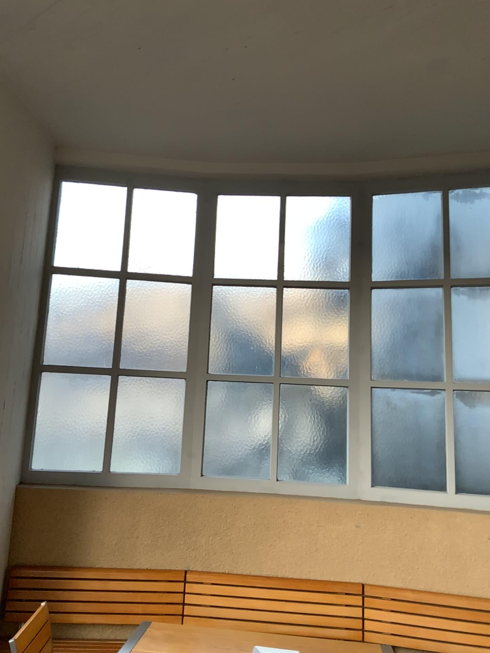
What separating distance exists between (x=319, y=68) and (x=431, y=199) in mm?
1433

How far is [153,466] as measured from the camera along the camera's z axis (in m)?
3.66

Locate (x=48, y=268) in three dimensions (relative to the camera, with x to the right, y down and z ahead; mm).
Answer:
(-1352, -357, 3742)

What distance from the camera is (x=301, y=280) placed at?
388cm

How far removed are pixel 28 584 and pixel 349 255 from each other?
2.95 meters

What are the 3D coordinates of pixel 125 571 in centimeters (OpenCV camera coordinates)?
(-73, 154, 331)

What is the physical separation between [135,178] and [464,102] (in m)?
2.25

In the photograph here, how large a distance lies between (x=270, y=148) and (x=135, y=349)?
5.47 feet

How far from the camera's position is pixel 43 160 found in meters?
3.49

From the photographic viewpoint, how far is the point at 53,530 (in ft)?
11.1

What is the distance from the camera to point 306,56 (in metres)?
2.71

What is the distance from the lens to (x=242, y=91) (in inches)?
119

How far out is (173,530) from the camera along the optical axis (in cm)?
345

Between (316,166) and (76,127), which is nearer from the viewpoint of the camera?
(76,127)

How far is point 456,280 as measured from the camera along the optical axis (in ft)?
12.0

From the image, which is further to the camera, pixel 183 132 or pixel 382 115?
pixel 183 132

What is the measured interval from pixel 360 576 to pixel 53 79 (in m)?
3.40

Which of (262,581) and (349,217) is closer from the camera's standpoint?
(262,581)

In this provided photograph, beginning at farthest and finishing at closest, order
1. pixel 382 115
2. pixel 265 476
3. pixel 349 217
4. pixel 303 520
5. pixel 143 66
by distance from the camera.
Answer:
pixel 349 217 > pixel 265 476 > pixel 303 520 > pixel 382 115 > pixel 143 66

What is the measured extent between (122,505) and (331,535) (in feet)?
4.38

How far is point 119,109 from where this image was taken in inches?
128

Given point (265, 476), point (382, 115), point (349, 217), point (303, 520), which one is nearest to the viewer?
point (382, 115)

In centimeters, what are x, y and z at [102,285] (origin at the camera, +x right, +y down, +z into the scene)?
(-102, -24, 388)
